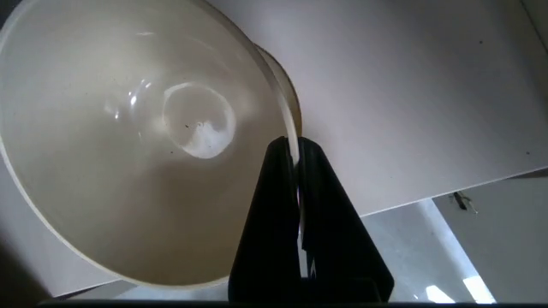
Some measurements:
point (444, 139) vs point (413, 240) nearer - point (444, 139)
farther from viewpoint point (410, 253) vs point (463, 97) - point (410, 253)
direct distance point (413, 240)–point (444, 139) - 45.0 cm
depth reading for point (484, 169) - 19.8 cm
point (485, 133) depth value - 19.9 cm
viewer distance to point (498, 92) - 19.8 cm
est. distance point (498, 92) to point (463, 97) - 2.3 cm
